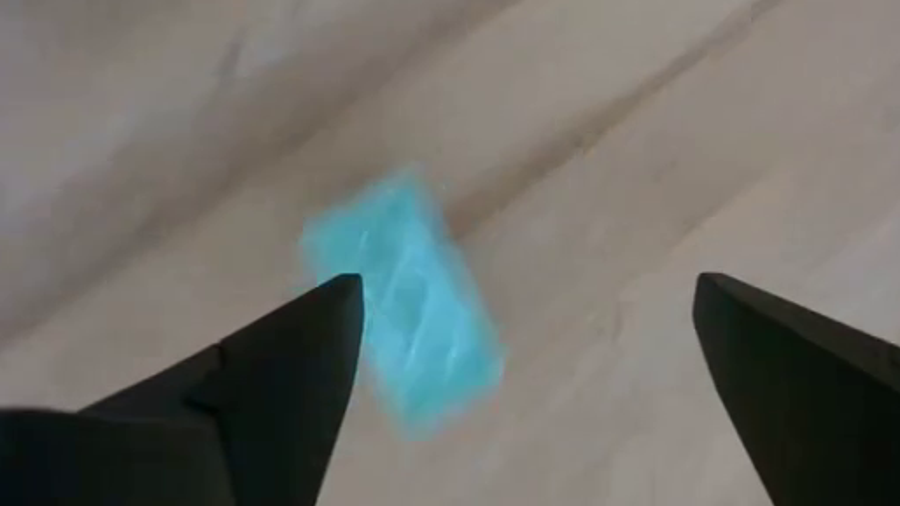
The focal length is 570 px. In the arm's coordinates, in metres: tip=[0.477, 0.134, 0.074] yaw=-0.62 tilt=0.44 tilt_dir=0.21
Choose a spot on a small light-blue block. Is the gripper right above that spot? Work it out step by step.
Small light-blue block: at (405, 316)
Spot straight below the gripper: (453, 259)
Error right in the image ≈ -0.014 m
Error up in the image ≈ -0.015 m
Image right, in the arm's axes = (cos(yaw), sin(yaw)) = (cos(-0.62), sin(-0.62)) = (0.814, -0.581)
Image up, in the arm's axes = (-sin(yaw), cos(yaw)) = (0.581, 0.814)
Move = error right * image right + error up * image up = -0.014 * (0.814, -0.581) + (-0.015) * (0.581, 0.814) = (-0.020, -0.004) m
Target = tip + move = (0.477, 0.134) + (-0.020, -0.004) = (0.457, 0.130) m
Distance to move = sqrt((-0.020)^2 + (-0.004)^2) = 0.02040 m
Lined up (within 0.02 m)? 0.02040 >= 0.02, so no
